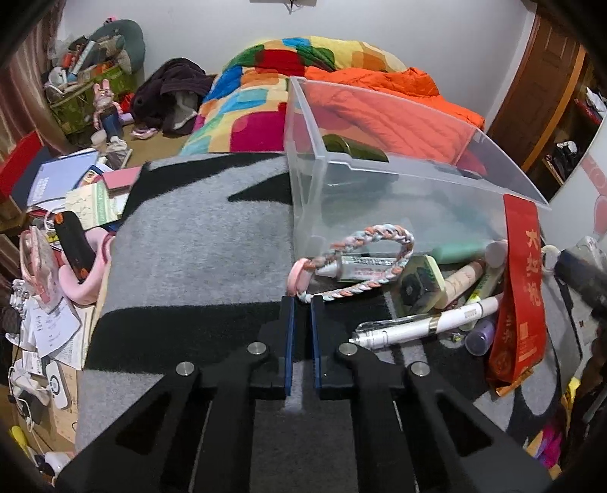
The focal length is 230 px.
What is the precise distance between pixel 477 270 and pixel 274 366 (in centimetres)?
15.9

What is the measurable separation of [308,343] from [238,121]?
40.2 cm

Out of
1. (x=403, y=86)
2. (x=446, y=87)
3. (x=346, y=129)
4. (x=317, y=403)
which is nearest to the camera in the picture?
(x=317, y=403)

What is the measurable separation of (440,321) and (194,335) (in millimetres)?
134

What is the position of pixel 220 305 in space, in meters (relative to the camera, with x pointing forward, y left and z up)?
(0.119, 0.045, -0.033)

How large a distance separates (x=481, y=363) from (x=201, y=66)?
6.111 ft

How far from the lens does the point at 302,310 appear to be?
0.414ft

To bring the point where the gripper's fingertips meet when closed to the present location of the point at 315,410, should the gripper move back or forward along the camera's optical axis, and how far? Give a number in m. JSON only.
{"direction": "back", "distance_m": 0.038}

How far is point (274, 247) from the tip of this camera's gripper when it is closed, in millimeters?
42

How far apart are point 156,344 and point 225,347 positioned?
0.04 m

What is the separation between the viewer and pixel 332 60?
2.031ft

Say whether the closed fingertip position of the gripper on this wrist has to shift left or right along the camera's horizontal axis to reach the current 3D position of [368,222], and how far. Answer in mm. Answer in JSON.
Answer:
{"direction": "right", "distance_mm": 36}

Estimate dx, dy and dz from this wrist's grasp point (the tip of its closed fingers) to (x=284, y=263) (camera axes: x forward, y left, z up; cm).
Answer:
(1.3, 1.2, 2.3)

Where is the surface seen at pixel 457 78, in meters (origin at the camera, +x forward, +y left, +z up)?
(1.254, -1.295, 1.404)

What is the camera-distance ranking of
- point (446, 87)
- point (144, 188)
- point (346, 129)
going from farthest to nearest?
1. point (446, 87)
2. point (346, 129)
3. point (144, 188)

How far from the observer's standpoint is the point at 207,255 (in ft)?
0.44

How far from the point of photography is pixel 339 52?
1.994 feet

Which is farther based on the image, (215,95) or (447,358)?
(215,95)

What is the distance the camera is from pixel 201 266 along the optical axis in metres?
0.13

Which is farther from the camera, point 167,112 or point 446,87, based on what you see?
point 446,87

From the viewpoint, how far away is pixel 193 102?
0.64m

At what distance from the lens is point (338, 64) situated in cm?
63.1

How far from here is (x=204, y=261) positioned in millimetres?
132

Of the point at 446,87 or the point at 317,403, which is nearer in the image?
the point at 317,403

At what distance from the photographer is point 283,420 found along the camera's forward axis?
88 millimetres

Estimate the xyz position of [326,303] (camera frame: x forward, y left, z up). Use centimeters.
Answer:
(13.1, -1.3, -3.3)

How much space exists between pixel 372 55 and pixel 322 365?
94.5 centimetres
